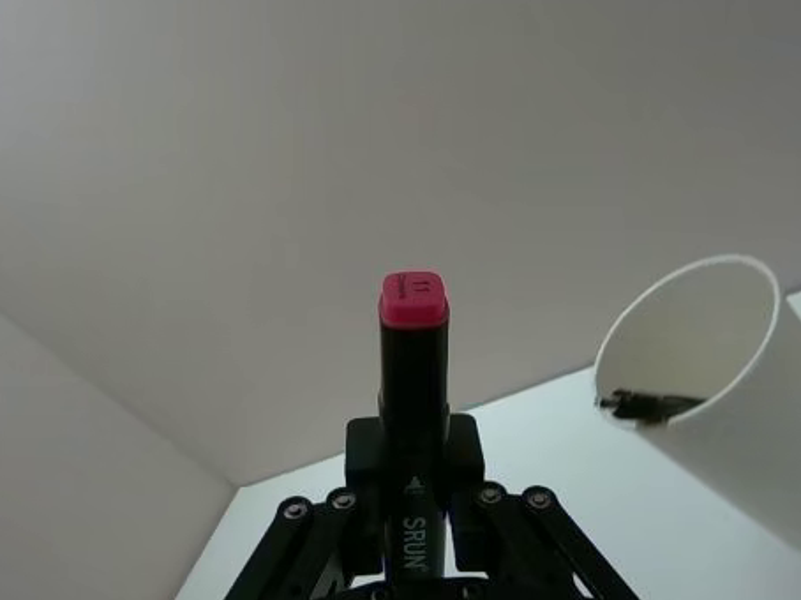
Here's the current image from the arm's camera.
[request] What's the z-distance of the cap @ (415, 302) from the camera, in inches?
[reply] 5.6 in
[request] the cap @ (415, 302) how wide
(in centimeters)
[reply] 1.4 cm
